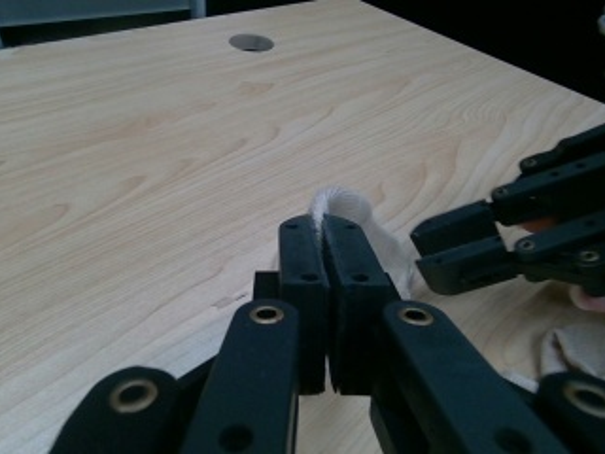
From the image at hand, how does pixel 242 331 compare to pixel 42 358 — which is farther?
pixel 42 358

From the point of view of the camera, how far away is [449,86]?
0.44 m

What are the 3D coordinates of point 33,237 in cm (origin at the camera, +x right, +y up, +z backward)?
(-15.1, -0.6, -21.9)

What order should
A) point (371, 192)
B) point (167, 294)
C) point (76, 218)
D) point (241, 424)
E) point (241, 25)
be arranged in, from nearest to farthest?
point (241, 424)
point (167, 294)
point (76, 218)
point (371, 192)
point (241, 25)

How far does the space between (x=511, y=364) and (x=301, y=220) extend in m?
0.16

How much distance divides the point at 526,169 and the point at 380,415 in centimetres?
18.7

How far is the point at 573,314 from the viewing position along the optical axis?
24.0 centimetres

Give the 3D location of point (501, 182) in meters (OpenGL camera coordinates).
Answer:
(0.152, 0.034, -0.325)

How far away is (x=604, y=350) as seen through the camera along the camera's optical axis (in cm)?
21.4

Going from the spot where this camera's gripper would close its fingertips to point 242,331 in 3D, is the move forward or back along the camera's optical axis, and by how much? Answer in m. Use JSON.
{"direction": "back", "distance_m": 0.047}

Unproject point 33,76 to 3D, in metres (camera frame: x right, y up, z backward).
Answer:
(-0.233, 0.130, -0.338)

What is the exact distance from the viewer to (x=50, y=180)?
25.2cm

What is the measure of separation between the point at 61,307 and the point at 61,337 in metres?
0.02

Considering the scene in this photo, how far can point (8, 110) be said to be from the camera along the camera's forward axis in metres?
0.30

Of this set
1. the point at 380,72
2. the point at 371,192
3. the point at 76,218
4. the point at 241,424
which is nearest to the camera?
the point at 241,424

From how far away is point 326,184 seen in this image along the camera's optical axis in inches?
11.46

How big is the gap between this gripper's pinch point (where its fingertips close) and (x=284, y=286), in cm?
3.5

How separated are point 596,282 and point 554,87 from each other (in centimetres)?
39.0

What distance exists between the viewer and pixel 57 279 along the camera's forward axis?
20.3cm

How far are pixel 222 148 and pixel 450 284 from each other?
188 mm

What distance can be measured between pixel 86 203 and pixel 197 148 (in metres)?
0.09

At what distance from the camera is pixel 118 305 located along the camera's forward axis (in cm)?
19.8

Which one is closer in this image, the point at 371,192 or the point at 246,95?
the point at 371,192

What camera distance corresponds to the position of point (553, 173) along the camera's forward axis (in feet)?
0.66

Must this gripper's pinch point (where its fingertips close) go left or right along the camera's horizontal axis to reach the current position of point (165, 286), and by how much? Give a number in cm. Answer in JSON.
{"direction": "left", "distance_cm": 7.4}

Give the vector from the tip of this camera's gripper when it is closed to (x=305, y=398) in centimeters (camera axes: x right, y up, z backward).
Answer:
(-0.1, -6.8, -6.8)

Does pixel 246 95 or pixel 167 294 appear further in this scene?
pixel 246 95
